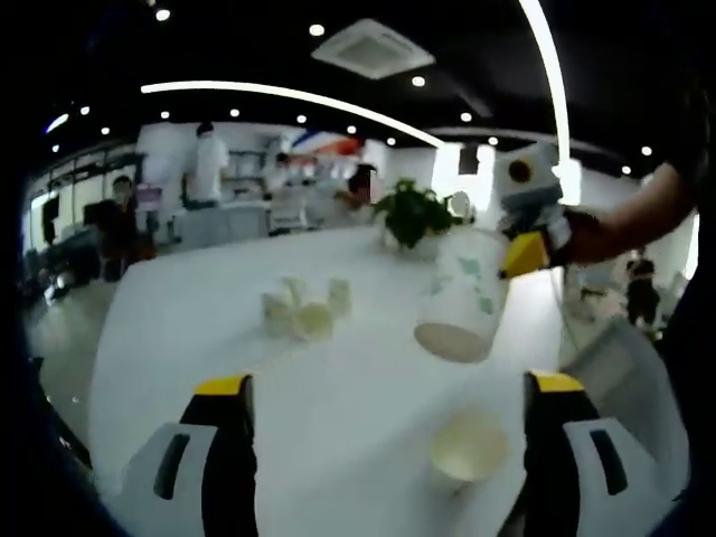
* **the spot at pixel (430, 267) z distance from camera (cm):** 85.1
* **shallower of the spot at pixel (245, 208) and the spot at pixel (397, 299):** spot at pixel (397, 299)
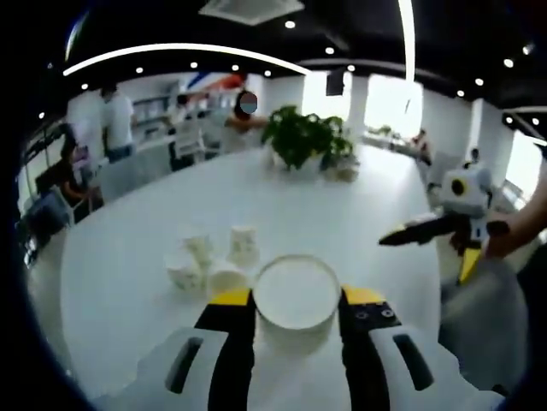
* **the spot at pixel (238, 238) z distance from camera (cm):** 32.5
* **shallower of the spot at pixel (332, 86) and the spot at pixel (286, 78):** spot at pixel (332, 86)
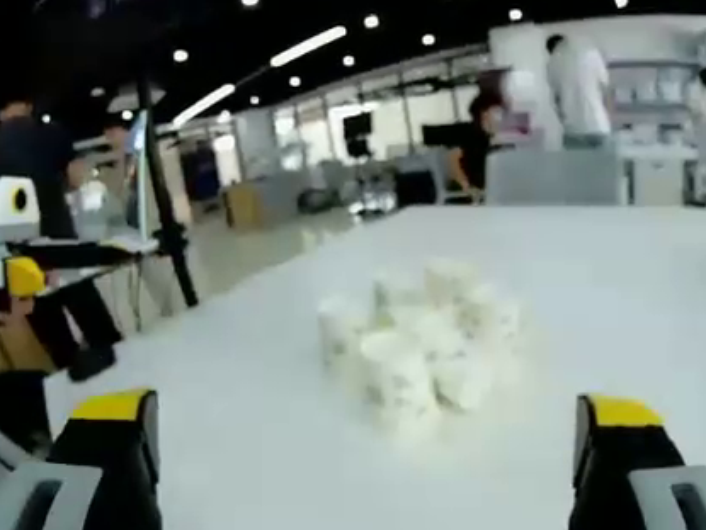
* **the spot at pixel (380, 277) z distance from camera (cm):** 44.5
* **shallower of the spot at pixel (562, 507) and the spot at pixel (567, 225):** spot at pixel (562, 507)
